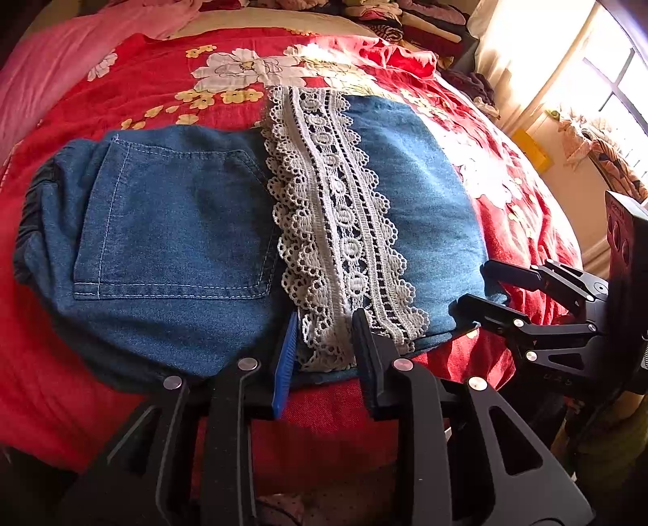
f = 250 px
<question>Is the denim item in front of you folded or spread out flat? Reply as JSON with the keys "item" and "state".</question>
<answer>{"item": "denim item", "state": "folded"}</answer>
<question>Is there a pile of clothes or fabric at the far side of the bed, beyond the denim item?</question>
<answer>Yes, there is.</answer>
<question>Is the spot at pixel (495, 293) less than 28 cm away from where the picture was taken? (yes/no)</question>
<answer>yes</answer>
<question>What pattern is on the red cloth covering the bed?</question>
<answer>Pale and yellow flowers</answer>
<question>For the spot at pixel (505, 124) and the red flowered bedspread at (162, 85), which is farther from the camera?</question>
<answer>spot at pixel (505, 124)</answer>
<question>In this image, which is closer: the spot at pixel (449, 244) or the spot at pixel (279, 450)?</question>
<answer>spot at pixel (279, 450)</answer>
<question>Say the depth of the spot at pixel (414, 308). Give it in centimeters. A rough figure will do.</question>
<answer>14</answer>
